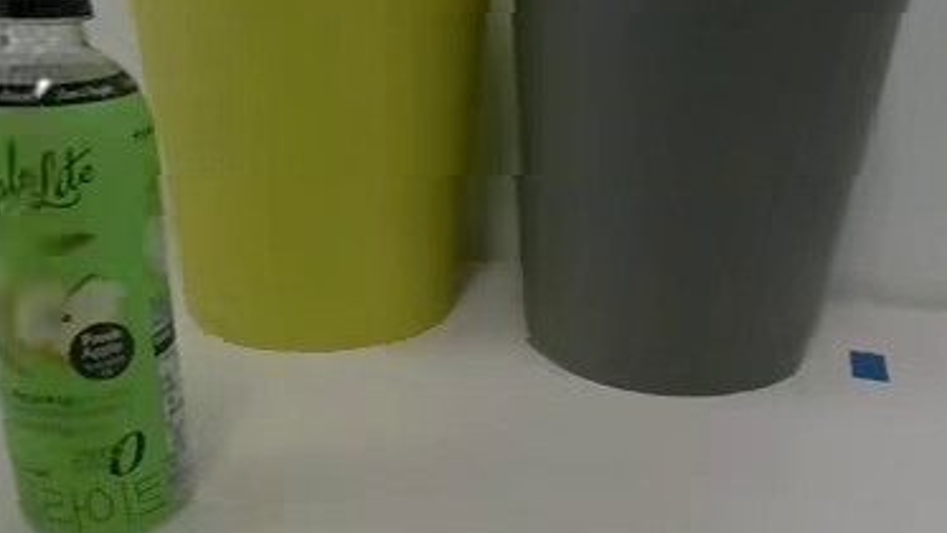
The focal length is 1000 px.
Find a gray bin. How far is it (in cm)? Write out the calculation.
Position in the image: (696, 130)
Edges: (521, 138), (858, 157)
Apparent size = sqrt((858 - 521)**2 + (157 - 138)**2) = 338 px
Actual size ~ 16.2 cm
Depth = focal length * actual size / apparent size = 1000 * 16.2 / 338 = 47.9 cm
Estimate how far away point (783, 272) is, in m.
0.48
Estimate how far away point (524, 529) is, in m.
0.39
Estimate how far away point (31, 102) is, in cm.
30.7
